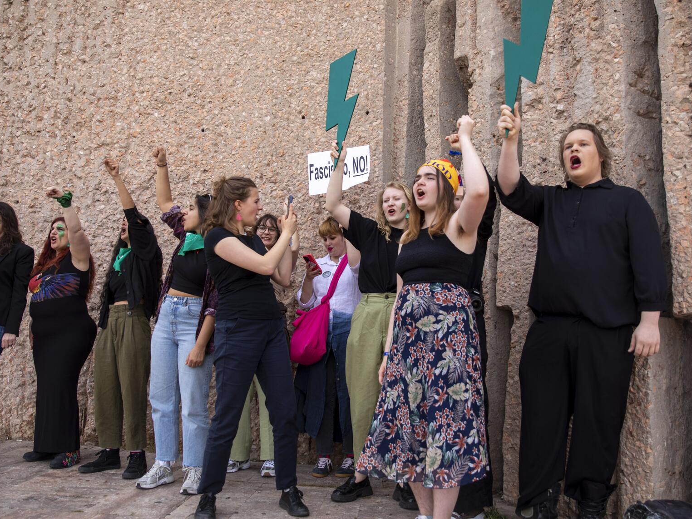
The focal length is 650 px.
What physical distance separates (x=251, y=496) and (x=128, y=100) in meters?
3.32

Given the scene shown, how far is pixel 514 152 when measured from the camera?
2.79m

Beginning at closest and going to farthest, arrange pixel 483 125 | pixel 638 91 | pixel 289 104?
pixel 638 91, pixel 483 125, pixel 289 104

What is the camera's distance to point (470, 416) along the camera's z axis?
2.64 meters

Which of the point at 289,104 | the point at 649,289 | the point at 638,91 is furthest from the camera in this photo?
the point at 289,104

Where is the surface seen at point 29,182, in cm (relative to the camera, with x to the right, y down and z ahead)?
(-257, -63, 530)

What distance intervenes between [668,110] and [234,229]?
7.11ft

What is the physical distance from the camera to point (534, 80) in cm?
289

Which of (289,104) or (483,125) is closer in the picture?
(483,125)

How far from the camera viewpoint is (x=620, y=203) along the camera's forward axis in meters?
2.73

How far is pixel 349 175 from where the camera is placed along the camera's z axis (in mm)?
3901

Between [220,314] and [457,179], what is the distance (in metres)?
1.33

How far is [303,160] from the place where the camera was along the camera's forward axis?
15.4 ft

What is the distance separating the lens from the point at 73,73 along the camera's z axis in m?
5.36

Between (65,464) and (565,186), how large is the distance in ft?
11.1

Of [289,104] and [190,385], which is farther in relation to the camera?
[289,104]

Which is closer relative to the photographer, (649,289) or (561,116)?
(649,289)

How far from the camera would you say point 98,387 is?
4069 millimetres

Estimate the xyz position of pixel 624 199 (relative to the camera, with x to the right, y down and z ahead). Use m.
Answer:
(1.19, -0.26, 2.74)

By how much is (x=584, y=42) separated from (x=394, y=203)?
1.26 metres

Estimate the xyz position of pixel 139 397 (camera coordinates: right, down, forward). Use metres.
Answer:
(-1.28, 0.86, 4.03)

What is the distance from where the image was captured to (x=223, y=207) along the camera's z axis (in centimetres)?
330

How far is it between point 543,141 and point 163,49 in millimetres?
3245
